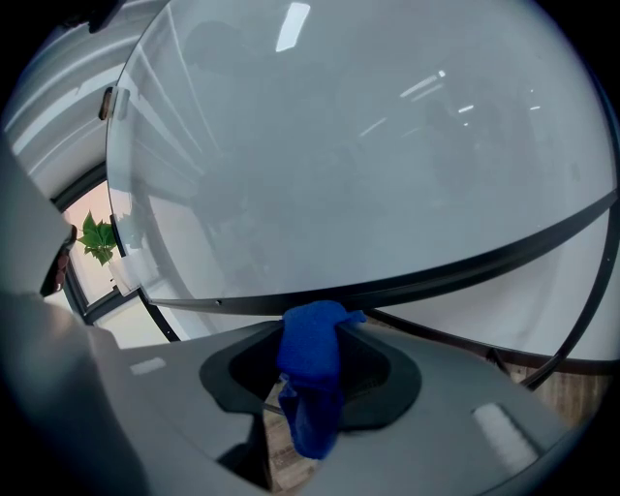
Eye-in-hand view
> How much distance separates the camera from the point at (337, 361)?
3.1 inches
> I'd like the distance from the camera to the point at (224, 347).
2.2 inches
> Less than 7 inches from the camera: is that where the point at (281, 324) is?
Yep
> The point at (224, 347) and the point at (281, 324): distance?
1.6 inches
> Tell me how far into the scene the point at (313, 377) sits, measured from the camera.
2.8 inches
